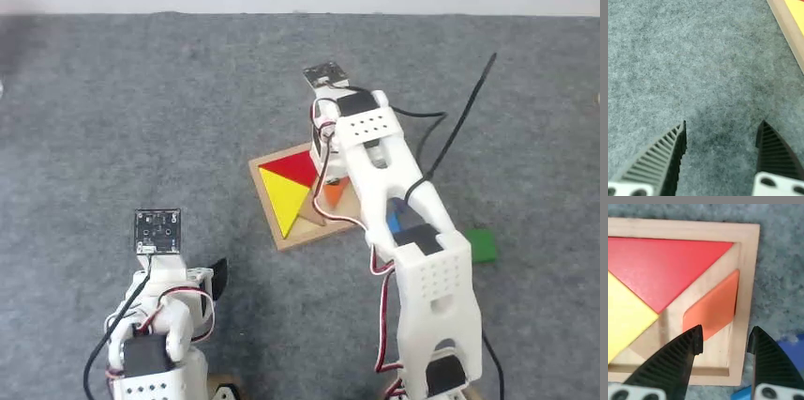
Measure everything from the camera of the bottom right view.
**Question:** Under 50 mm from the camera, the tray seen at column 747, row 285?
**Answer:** No.

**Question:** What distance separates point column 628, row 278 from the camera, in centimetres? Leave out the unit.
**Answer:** 12.8

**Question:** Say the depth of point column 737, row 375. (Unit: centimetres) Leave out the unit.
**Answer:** 15.1

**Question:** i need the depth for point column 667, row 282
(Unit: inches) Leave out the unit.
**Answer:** 5.0

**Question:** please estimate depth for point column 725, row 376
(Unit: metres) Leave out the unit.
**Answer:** 0.152

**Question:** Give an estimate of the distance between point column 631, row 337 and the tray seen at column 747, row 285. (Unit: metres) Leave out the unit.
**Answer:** 0.095

